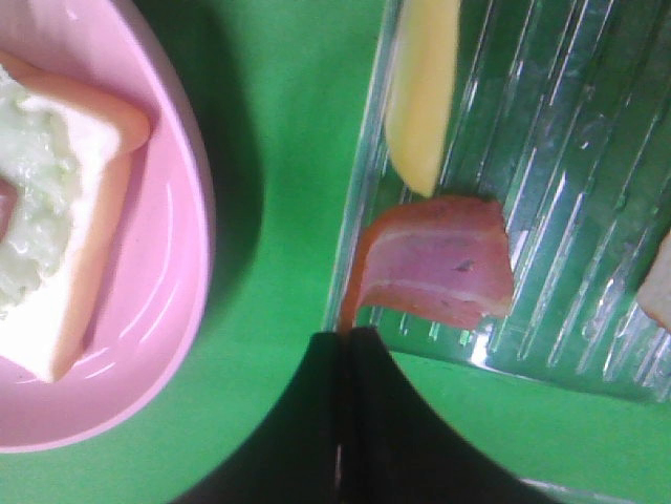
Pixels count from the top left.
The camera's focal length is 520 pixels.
Please determine how far apart the spot at x=523, y=168 and the spot at x=255, y=19 are. Give it in mm. A rough figure will do. Answer in a sentence. Going straight from the spot at x=523, y=168 to the spot at x=255, y=19 covers 94 millimetres.
Between the spot at x=311, y=177 and the spot at x=66, y=387, how far is it (mm)? A rough figure will do. Answer in a sentence. Measured in 3D, the distance from the spot at x=66, y=387 to the spot at x=311, y=177 is 129 millimetres.
Give the depth of the spot at x=489, y=444 relative to the camera. Give it in mm. A rough figure will do. Answer in a sentence. The distance from the camera to the spot at x=489, y=444 is 214 millimetres.
The spot at x=226, y=189 is how far from the camera (mm)? A rough figure will do. Answer in a sentence. The distance between the lens and the spot at x=226, y=189 is 181 millimetres.
